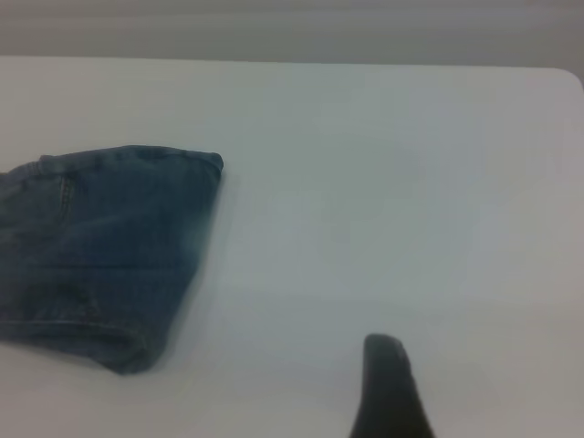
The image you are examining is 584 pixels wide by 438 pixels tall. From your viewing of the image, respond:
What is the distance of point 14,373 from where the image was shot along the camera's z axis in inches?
18.89

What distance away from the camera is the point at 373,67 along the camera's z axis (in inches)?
28.68

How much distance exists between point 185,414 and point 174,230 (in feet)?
0.558

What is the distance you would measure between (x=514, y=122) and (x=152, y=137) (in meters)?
0.422

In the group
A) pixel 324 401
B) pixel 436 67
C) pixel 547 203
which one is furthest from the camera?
pixel 436 67

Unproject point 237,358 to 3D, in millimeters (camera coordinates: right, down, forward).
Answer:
(-43, 116, 480)

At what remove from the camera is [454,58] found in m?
0.794

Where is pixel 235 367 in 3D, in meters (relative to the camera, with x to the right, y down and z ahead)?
(-0.044, 0.122, 0.475)

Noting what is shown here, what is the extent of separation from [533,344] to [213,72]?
0.508m

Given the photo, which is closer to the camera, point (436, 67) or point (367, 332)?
point (367, 332)

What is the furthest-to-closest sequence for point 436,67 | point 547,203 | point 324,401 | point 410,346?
point 436,67
point 547,203
point 324,401
point 410,346

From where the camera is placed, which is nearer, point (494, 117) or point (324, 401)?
point (324, 401)

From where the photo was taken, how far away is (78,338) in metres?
0.461

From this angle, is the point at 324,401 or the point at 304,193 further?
the point at 304,193

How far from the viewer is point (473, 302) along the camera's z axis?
497mm

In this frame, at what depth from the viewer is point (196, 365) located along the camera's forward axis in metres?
0.478

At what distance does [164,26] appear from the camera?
816 mm

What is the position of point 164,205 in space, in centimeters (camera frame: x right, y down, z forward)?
(-12.0, -1.8, 54.0)

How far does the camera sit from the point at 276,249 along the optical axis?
55.1 cm

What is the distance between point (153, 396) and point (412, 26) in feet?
1.928

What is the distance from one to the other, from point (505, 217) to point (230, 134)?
1.049 ft

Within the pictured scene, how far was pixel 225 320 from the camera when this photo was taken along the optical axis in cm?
50.4

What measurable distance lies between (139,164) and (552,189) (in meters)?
0.423
